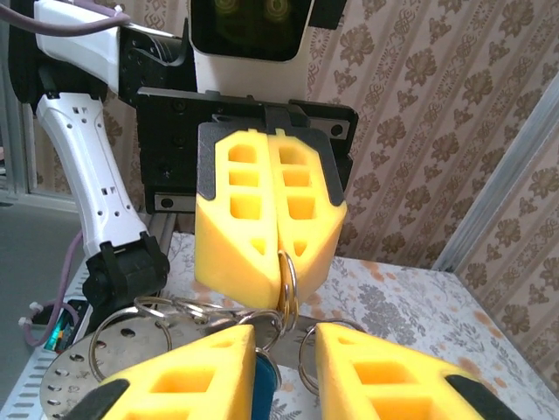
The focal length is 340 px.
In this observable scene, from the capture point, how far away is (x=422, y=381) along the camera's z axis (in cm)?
6.3

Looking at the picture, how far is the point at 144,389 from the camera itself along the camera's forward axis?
0.06 m

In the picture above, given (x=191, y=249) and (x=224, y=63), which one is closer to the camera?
(x=224, y=63)

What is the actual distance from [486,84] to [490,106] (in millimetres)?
52

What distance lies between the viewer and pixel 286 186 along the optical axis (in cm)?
11.6

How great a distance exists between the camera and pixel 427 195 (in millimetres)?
830

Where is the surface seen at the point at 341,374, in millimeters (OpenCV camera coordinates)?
(12, 32, 66)

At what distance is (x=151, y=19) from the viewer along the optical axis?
0.56m

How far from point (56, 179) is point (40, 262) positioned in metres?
0.22

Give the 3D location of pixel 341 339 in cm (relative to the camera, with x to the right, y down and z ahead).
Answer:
(1.4, 3.1, 8.1)

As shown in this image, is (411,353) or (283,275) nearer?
(411,353)

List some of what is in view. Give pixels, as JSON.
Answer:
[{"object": "blue key", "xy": [263, 379]}]

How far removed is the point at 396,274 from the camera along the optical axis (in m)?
0.80

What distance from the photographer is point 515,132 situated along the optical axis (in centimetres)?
76.9

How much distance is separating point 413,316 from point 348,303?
14.3cm

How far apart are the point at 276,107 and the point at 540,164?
2.741 ft

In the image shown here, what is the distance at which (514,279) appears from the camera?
76.4 cm
